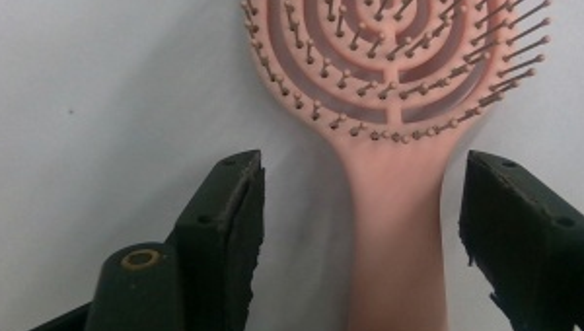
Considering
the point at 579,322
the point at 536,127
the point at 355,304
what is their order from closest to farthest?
1. the point at 579,322
2. the point at 355,304
3. the point at 536,127

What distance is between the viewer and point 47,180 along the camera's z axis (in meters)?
0.123

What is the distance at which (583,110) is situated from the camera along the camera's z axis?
11.2cm

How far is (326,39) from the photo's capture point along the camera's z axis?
10.3 cm

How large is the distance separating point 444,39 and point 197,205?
7.1 cm

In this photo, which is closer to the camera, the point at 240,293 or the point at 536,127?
the point at 240,293

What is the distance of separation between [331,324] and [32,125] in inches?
3.97

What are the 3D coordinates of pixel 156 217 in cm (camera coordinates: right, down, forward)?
(-3.7, 1.4, 12.1)

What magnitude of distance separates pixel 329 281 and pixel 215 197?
0.180 feet

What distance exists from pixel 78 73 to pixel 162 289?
0.088 m

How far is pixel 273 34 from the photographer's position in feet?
0.347

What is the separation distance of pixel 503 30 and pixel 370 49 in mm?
36

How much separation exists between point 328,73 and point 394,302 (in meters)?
0.054

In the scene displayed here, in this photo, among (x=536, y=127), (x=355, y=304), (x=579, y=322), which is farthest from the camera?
(x=536, y=127)

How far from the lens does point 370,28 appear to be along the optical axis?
102 mm

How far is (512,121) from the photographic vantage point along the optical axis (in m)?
0.114

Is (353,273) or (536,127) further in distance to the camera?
(536,127)

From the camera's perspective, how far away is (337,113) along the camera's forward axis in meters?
0.099

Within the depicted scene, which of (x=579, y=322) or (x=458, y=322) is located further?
(x=458, y=322)

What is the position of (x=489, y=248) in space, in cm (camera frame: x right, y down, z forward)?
(3.9, 1.6, 8.0)

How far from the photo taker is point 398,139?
0.093m

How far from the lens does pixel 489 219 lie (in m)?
0.080

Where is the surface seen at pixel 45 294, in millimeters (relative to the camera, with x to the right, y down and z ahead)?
(-68, 36, 123)
